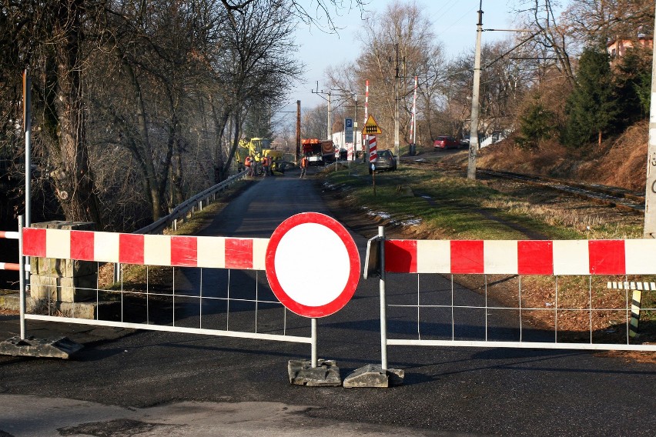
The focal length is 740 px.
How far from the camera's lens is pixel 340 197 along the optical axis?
32469 mm

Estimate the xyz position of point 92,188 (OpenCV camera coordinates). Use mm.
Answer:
(-3827, -495, 11961)

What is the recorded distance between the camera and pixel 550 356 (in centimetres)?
673

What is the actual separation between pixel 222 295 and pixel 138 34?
5.02 m

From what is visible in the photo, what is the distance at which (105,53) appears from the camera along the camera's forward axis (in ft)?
38.4

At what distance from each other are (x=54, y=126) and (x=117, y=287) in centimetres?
307

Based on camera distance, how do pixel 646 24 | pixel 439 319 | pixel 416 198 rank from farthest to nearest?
pixel 646 24 → pixel 416 198 → pixel 439 319

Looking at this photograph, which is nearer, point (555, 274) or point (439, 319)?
point (555, 274)

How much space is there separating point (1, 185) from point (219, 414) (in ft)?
69.6

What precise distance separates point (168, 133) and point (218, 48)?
6333 millimetres

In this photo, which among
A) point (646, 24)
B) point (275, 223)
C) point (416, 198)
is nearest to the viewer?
point (275, 223)

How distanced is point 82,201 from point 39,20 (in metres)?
2.78

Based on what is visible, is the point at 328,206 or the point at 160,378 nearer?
the point at 160,378

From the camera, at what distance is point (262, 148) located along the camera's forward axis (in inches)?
2970

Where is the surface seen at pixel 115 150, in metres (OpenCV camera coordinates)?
(-6.68, -2.15, 23.16)

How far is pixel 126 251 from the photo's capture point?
710cm

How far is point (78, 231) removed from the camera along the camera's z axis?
722 centimetres

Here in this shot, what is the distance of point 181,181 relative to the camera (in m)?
32.3

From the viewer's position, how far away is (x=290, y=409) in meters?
5.28

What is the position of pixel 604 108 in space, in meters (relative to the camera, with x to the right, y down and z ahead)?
(16.40, -6.52, 43.69)

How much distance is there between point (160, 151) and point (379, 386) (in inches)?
929

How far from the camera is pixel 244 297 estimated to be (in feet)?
33.9

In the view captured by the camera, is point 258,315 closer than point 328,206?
Yes
